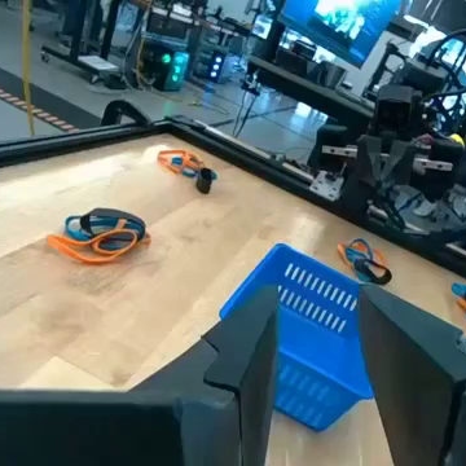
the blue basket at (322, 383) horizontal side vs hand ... right
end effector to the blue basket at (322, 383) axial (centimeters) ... 13
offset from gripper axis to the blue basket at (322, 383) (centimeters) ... right 2; down 13
